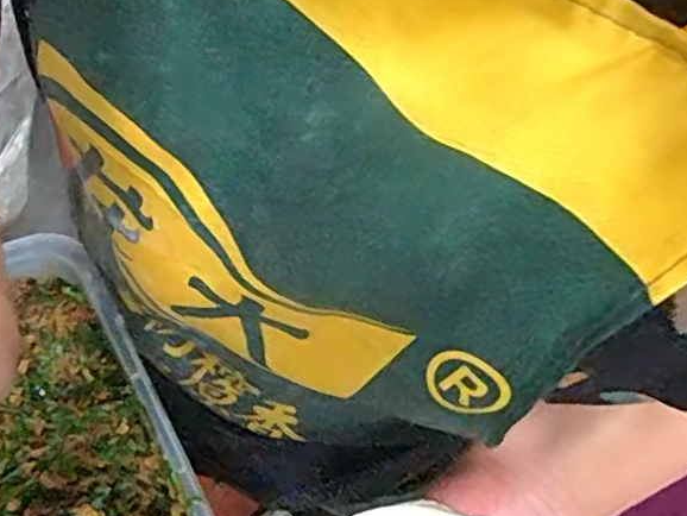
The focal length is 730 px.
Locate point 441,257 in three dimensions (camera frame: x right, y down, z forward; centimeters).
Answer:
(2.6, 0.1, 22.2)

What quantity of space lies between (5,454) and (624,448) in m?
0.34

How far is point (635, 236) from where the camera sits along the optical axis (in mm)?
190

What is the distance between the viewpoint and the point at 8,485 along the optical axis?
42.3 cm

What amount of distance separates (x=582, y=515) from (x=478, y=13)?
0.23m

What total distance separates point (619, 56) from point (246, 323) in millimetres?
155

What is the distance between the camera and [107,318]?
0.43 metres

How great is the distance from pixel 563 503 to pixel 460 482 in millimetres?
42

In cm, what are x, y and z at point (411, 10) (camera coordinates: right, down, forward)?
(1.4, -5.9, 18.7)

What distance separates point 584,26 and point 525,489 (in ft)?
0.69

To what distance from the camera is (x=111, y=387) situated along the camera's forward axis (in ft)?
1.44

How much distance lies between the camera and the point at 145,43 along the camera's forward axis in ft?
0.74

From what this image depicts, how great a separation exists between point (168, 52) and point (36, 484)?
322mm

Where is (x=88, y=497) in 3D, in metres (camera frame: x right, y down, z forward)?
(-0.155, 0.146, 0.415)

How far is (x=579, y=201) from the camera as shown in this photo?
7.57 inches

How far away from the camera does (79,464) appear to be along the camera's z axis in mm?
434

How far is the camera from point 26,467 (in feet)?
1.41

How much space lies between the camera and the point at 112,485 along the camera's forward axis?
42.9cm
